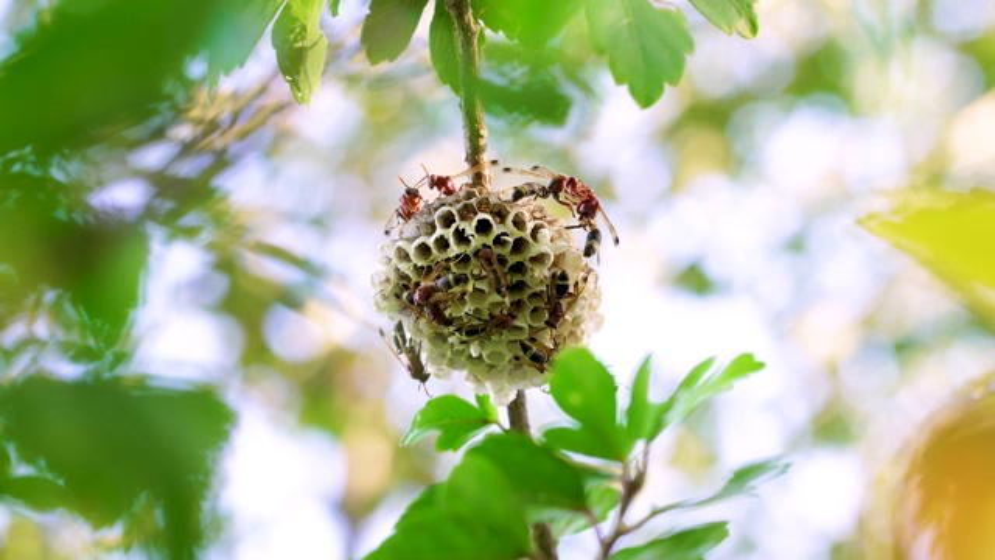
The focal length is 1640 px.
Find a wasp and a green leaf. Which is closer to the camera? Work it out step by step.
Wasp: pixel (568, 199), depth: about 39.3 cm
Green leaf: pixel (736, 484), depth: about 30.3 cm
Depths: 30.3 < 39.3
Closer to the camera: green leaf
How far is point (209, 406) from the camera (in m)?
0.21
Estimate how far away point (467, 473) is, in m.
0.28
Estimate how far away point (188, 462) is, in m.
0.20
